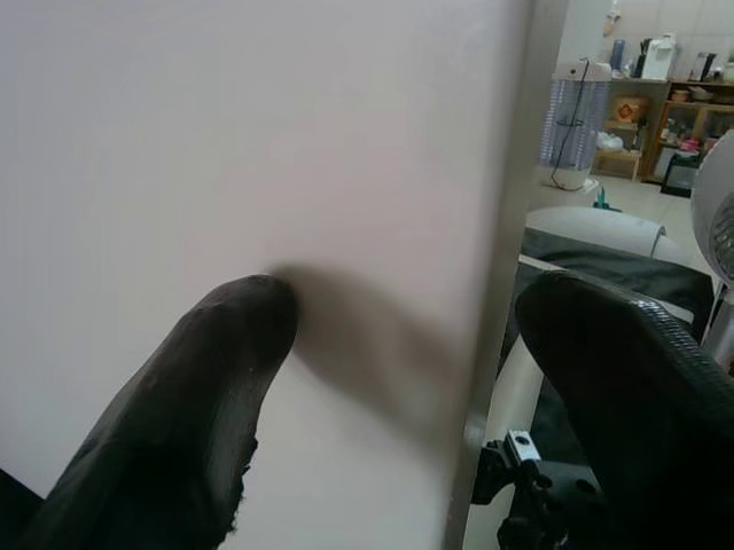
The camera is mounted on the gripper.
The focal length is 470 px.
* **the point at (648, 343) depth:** 6.7 centimeters.
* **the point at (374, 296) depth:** 9.6 centimeters.
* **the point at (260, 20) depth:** 8.6 centimeters.
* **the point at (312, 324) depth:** 10.7 centimeters.
